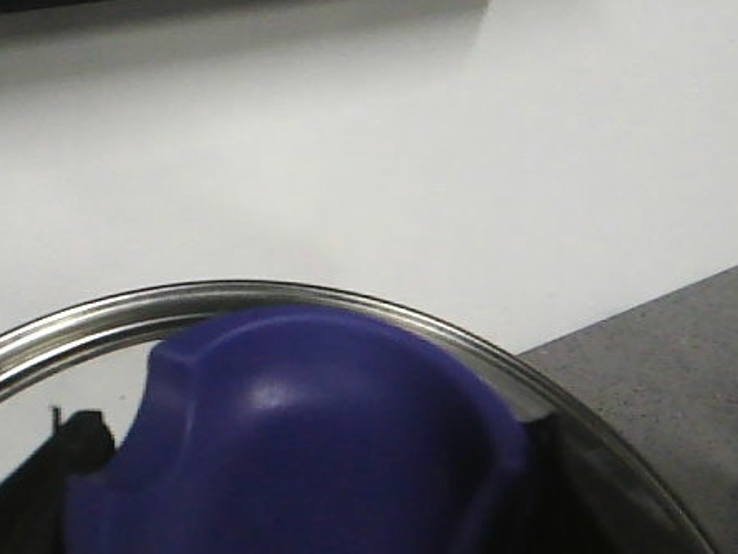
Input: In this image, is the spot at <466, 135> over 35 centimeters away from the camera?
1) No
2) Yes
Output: 2)
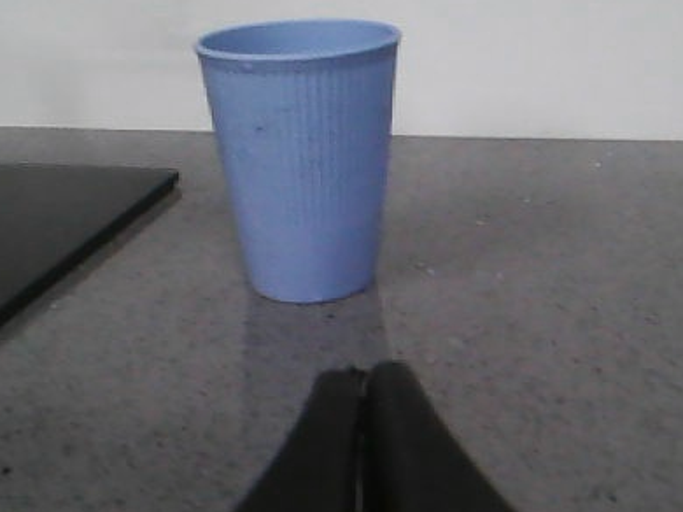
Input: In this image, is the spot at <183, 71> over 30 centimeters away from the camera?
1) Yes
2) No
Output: 1)
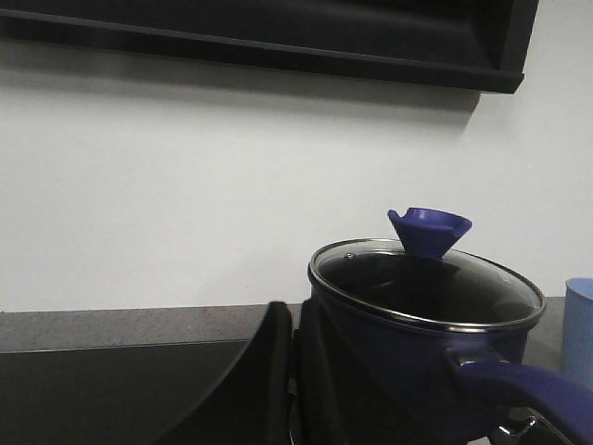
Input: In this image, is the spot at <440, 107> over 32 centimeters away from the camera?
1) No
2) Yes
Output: 2)
